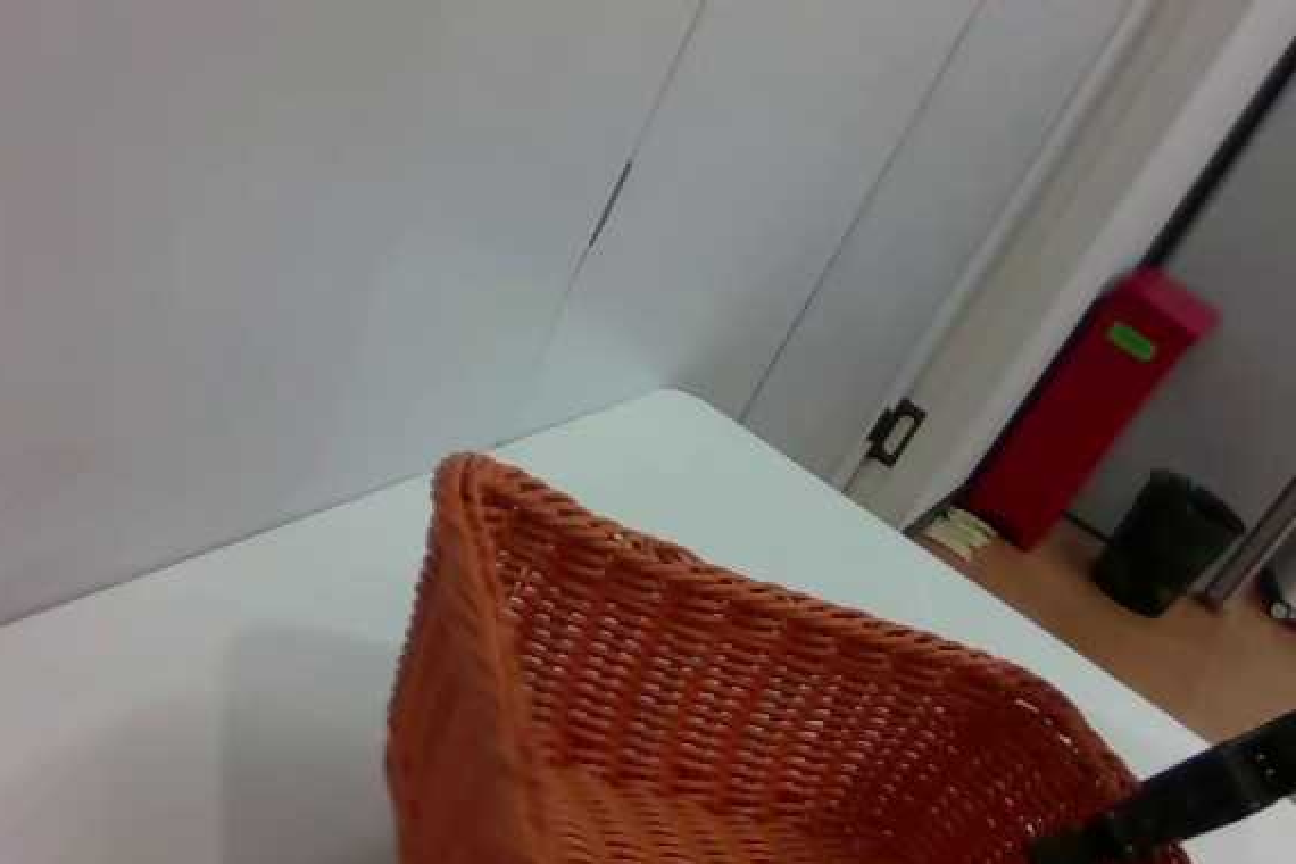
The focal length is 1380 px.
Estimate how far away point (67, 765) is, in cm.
43.0
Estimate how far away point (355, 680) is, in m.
0.523
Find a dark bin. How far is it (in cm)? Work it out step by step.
Pixel: (1174, 533)
Edges: (1129, 608), (1206, 490)
Span in the image = √((1206 − 1129)² + (608 − 490)²) = 141 px
Real span ≈ 31.2 cm
Depth = focal length × real span ÷ span in the image = 1380 × 31.2 ÷ 141 = 305.4 cm
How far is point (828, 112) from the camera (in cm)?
85.9
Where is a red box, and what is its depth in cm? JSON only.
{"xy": [1101, 399], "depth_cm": 298.4}
